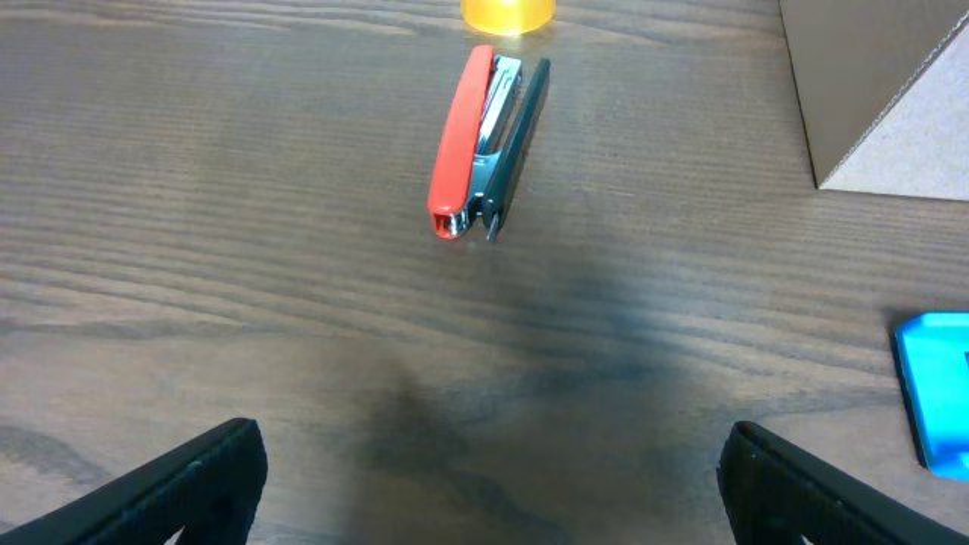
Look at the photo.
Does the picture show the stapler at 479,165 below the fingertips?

no

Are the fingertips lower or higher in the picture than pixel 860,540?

higher

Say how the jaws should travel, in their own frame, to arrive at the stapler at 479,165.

0.4 cm left, 2.2 cm up, 13.3 cm forward

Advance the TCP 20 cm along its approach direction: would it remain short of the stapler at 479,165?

no

